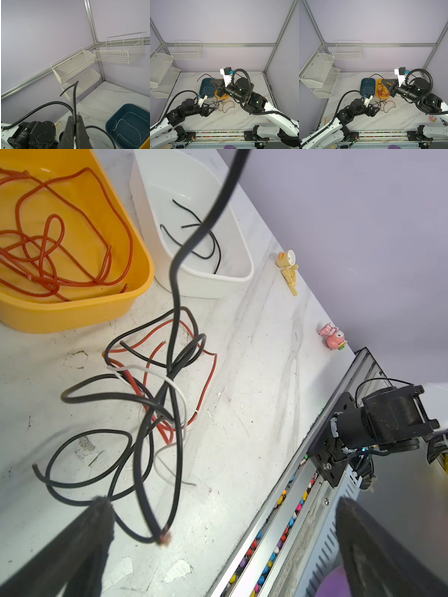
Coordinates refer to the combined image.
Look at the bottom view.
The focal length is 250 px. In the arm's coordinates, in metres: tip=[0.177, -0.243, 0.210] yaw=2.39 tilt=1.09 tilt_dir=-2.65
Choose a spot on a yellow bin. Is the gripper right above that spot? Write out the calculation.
Yellow bin: pixel (62, 315)
Where the gripper would land: (114, 525)
Offset right in the image: about -0.090 m
Offset up in the image: about 0.158 m
Image right, in the arm's axes = (cos(yaw), sin(yaw)) = (cos(2.39), sin(2.39)) = (-0.731, 0.683)
Image up, in the arm's axes = (-sin(yaw), cos(yaw)) = (-0.683, -0.731)
Move = offset right * image right + offset up * image up = -0.090 * (-0.731, 0.683) + 0.158 * (-0.683, -0.731) = (-0.042, -0.177) m
Target = tip + move = (0.177, -0.243) + (-0.042, -0.177) = (0.135, -0.420) m
Distance to move = sqrt((-0.042)^2 + (-0.177)^2) = 0.182 m
Lined up (within 0.02 m)? 0.182 >= 0.02, so no
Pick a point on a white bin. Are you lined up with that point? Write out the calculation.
White bin: pixel (205, 284)
Where the gripper would land: (114, 525)
Offset right in the image: about 0.055 m
Offset up in the image: about 0.280 m
Image right, in the arm's axes = (cos(yaw), sin(yaw)) = (cos(2.39), sin(2.39)) = (-0.731, 0.683)
Image up, in the arm's axes = (-sin(yaw), cos(yaw)) = (-0.683, -0.731)
Move = offset right * image right + offset up * image up = 0.055 * (-0.731, 0.683) + 0.280 * (-0.683, -0.731) = (-0.231, -0.167) m
Target = tip + move = (0.177, -0.243) + (-0.231, -0.167) = (-0.054, -0.410) m
Distance to move = sqrt((-0.231)^2 + (-0.167)^2) = 0.285 m
Lined up (within 0.02 m)? 0.285 >= 0.02, so no
